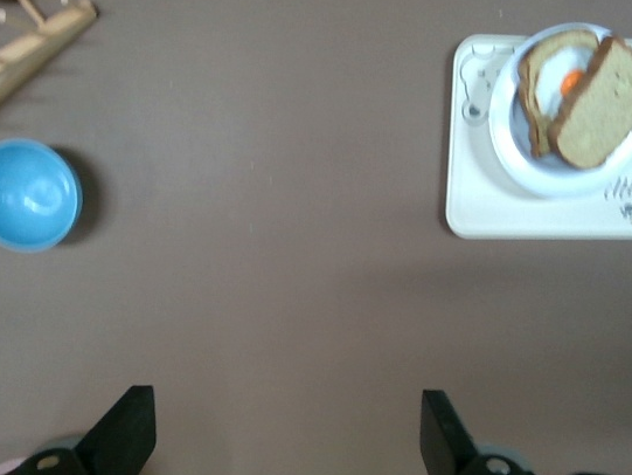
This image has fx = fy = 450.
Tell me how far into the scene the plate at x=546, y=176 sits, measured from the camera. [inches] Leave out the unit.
25
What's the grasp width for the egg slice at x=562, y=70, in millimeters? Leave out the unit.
46
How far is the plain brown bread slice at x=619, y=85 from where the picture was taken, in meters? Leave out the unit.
0.55
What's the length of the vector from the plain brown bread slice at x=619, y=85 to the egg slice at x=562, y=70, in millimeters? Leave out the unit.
68
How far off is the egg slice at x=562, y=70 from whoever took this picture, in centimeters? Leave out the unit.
56
